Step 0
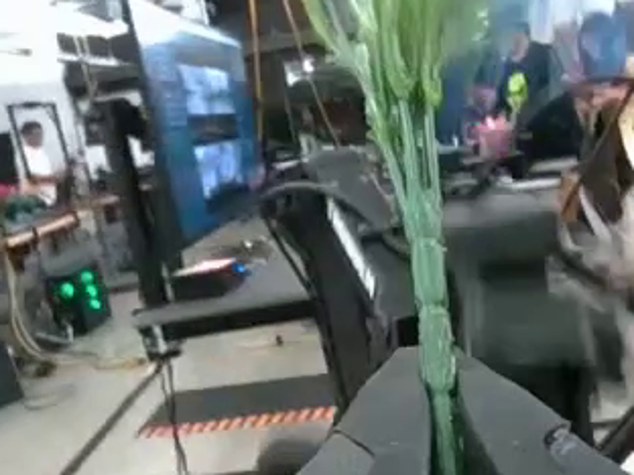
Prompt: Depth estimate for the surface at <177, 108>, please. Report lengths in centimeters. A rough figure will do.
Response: 123 centimetres.

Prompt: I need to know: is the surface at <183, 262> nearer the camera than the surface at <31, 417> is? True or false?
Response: true

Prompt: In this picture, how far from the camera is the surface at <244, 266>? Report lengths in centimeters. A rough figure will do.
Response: Somewhere near 136 centimetres.

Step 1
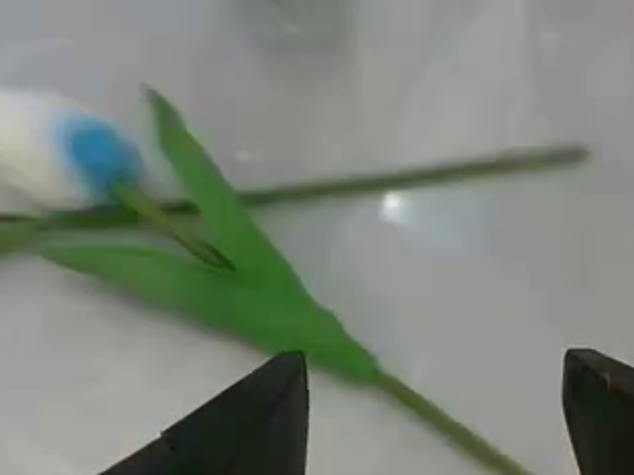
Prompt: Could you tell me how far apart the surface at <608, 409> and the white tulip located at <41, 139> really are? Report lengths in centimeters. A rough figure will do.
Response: I get 16 centimetres.

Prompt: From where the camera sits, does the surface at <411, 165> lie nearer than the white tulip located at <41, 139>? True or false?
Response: false

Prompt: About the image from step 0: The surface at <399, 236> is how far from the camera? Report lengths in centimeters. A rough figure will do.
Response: 44 centimetres or so.

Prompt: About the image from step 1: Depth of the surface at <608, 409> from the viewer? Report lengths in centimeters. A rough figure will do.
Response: 8 centimetres from the camera.

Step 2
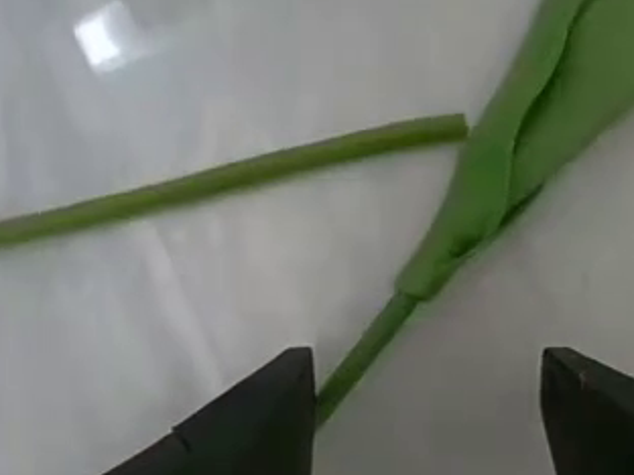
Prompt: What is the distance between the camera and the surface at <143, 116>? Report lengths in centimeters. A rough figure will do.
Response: It's roughly 13 centimetres from the lens.

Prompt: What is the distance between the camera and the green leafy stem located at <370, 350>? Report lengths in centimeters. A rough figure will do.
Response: 12 centimetres, roughly.

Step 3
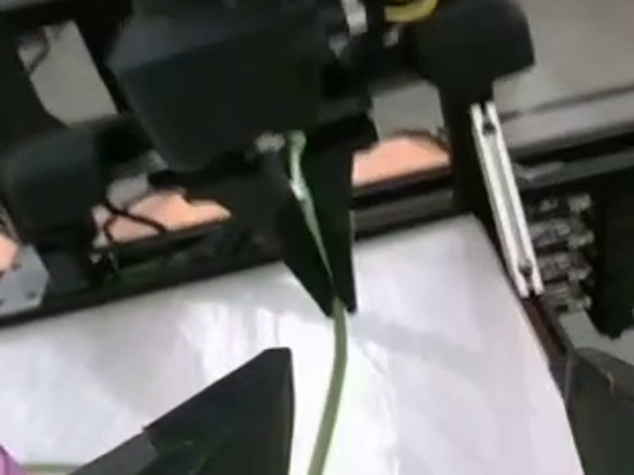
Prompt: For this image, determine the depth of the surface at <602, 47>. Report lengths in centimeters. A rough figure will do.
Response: The depth is 251 centimetres.

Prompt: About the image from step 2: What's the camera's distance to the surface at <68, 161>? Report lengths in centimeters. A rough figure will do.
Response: The camera is 13 centimetres from the surface at <68, 161>.

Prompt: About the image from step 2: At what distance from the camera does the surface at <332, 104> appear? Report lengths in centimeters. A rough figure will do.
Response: About 13 centimetres from the camera.

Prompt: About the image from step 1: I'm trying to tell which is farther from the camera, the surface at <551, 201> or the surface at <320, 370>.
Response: The surface at <551, 201> is farther.

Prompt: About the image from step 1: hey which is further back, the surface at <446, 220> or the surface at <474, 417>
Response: The more distant is the surface at <446, 220>.

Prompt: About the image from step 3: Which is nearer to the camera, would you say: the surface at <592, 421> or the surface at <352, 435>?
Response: I'd say the surface at <592, 421>.

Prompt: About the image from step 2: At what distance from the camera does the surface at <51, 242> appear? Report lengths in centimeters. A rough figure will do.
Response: Around 13 centimetres.

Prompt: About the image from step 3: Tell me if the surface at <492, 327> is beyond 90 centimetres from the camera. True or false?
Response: false

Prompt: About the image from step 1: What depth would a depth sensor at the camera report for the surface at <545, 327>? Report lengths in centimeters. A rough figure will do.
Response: 20 centimetres from the camera.

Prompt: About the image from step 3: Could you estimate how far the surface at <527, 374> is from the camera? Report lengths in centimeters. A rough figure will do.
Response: Close to 42 centimetres.

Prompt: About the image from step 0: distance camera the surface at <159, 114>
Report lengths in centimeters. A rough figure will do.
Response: Approximately 115 centimetres.

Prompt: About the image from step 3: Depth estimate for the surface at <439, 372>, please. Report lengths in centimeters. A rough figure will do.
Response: Roughly 44 centimetres.

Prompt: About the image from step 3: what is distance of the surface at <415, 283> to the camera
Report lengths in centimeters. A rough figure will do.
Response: Roughly 52 centimetres.

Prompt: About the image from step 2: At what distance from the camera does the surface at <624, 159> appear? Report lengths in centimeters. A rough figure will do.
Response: The camera is 12 centimetres from the surface at <624, 159>.

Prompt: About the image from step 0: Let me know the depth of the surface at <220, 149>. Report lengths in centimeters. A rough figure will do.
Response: It's about 142 centimetres away.

